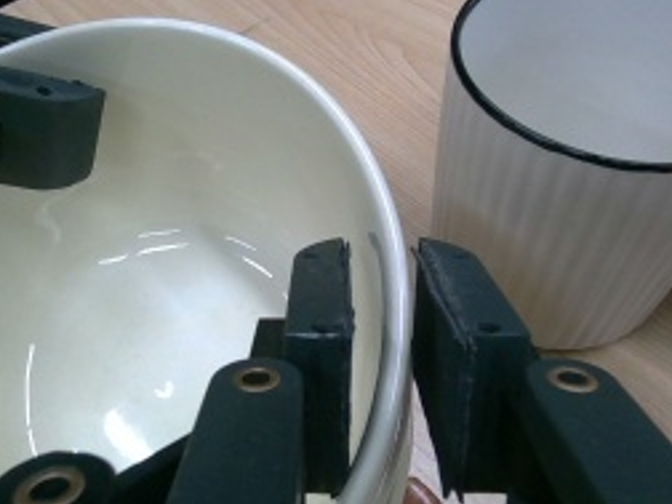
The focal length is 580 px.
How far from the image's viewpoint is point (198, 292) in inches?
6.16

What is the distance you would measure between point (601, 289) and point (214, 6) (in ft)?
0.937

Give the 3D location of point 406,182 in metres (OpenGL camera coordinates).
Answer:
(0.031, 0.030, -0.254)

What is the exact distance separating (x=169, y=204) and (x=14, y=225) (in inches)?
1.42

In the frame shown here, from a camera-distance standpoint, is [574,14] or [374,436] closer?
[374,436]

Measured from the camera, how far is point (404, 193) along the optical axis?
251 millimetres

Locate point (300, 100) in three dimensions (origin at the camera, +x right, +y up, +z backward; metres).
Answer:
(-0.006, 0.025, -0.096)

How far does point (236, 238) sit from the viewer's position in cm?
15.0

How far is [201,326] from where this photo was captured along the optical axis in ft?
0.514

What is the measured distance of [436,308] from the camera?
0.079 metres

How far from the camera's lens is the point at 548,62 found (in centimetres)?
19.1

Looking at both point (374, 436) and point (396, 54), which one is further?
point (396, 54)

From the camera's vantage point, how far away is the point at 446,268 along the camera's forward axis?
0.278 feet

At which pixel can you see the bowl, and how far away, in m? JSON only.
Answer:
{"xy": [33, 318], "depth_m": 0.145}

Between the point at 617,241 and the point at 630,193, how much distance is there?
0.019 m

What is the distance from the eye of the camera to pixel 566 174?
132 mm

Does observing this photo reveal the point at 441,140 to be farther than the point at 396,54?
No

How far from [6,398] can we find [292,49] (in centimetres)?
23.8
